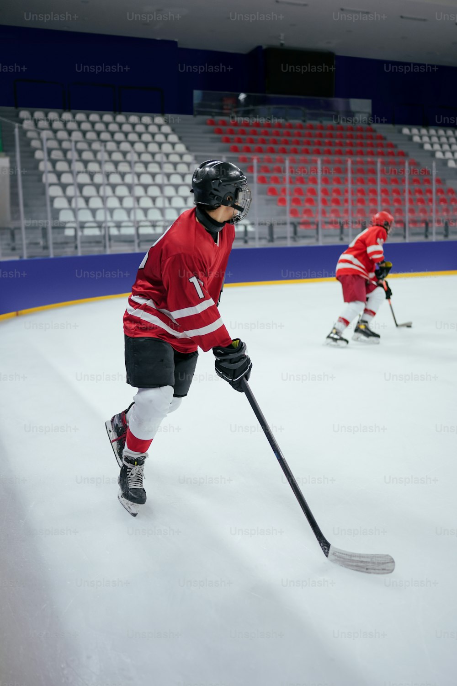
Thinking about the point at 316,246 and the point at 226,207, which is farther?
the point at 316,246

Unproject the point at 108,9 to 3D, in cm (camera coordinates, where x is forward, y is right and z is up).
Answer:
(1250, -255, 706)

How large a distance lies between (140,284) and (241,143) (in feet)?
39.7

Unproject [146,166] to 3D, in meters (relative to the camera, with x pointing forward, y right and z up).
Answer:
(10.42, -1.45, 3.12)

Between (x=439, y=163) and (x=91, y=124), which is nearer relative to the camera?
(x=91, y=124)

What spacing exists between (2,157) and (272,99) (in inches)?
340

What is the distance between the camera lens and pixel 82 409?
11.2ft

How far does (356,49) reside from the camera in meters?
16.3

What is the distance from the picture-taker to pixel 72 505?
7.37 ft

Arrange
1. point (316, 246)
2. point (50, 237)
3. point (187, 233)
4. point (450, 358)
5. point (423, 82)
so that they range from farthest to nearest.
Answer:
point (423, 82), point (316, 246), point (50, 237), point (450, 358), point (187, 233)

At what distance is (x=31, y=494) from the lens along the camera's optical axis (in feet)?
7.71

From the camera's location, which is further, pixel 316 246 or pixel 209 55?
pixel 209 55

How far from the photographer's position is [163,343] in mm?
2059

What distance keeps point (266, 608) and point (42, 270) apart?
647 centimetres

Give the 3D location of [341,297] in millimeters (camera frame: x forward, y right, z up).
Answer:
(8359, 1604, 651)

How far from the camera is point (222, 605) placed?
63.8 inches

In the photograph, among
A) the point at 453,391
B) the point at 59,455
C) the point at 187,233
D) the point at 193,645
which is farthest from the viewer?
the point at 453,391

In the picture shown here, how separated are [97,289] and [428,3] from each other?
33.6ft

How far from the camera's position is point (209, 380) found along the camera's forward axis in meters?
4.03

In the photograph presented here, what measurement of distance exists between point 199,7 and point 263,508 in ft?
43.1

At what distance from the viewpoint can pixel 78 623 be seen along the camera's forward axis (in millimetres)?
1555

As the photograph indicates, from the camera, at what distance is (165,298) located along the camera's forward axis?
2.07 meters

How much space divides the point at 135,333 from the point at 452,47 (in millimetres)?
17742
